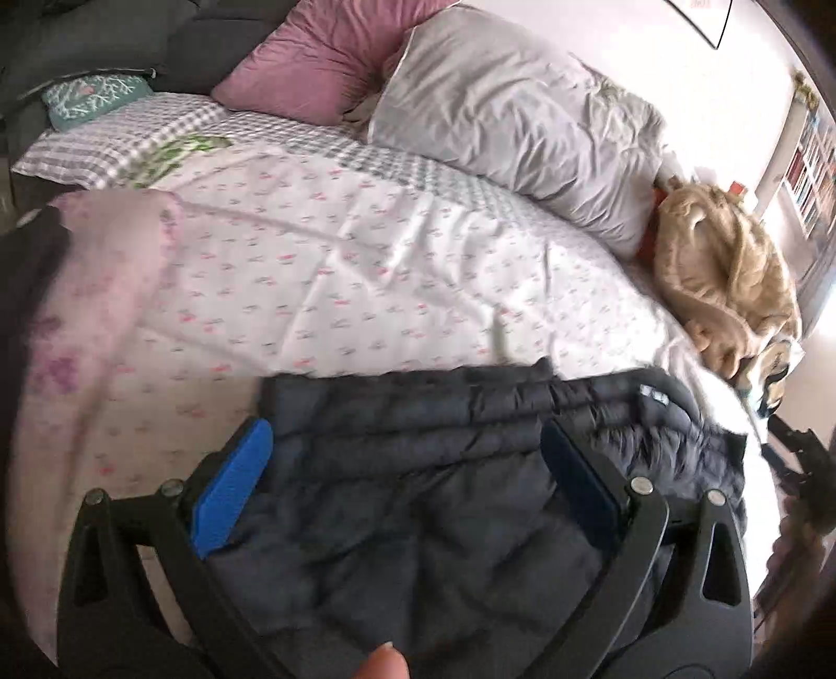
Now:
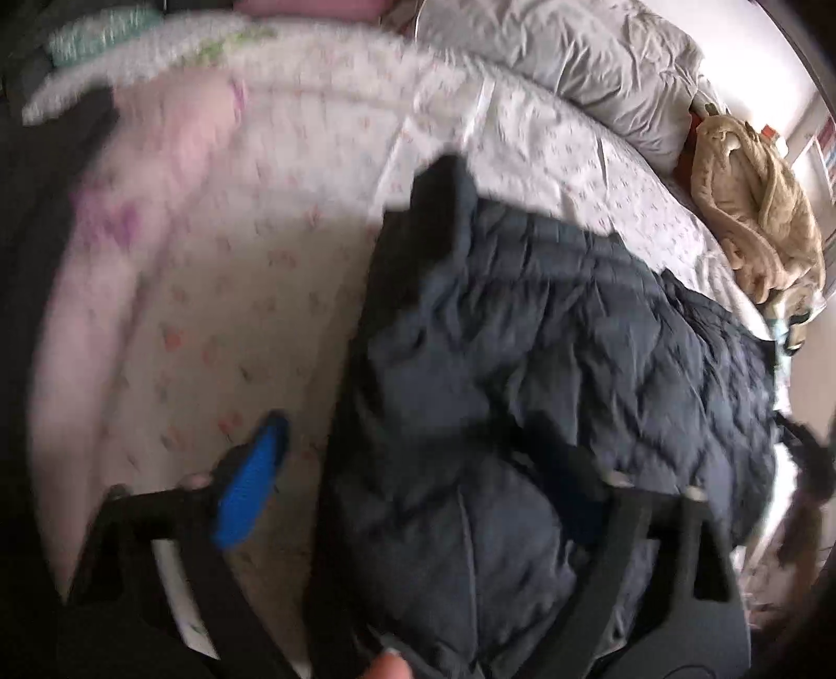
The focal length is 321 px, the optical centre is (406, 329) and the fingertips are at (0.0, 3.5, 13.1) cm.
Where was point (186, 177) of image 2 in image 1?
[116, 324]
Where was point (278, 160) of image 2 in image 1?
[201, 301]
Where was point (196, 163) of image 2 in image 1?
[125, 309]
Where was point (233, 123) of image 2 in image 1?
[163, 262]
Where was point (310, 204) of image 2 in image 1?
[219, 357]
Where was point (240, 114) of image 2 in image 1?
[171, 250]
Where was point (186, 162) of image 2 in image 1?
[116, 310]
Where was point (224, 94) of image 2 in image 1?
[154, 234]
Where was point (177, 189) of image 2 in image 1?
[108, 337]
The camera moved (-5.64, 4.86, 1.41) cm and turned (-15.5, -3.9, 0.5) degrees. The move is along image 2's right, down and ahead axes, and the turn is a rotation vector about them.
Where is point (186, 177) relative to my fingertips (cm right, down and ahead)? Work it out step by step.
Same point in image 1: (116, 324)
Lens distortion: too large to triangulate
Estimated depth ≈ 15.0 cm
Right of the camera ≈ -13.9 cm
Down from the camera ≈ -9.6 cm
From the fingertips = (right, down, depth) - fingertips = (-13.9, -9.6, 15.0) - (0.0, 3.5, 13.1) = (-13.9, -13.1, 1.9) cm
Would the fingertips close on that exact spot? no
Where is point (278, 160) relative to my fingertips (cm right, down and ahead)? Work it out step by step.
Same point in image 1: (201, 301)
Lens distortion: too large to triangulate
Estimated depth ≈ 20.7 cm
Right of the camera ≈ -9.8 cm
Down from the camera ≈ -12.9 cm
From the fingertips = (right, down, depth) - fingertips = (-9.8, -12.9, 20.7) - (0.0, 3.5, 13.1) = (-9.8, -16.4, 7.6) cm
Would the fingertips close on that exact spot? no
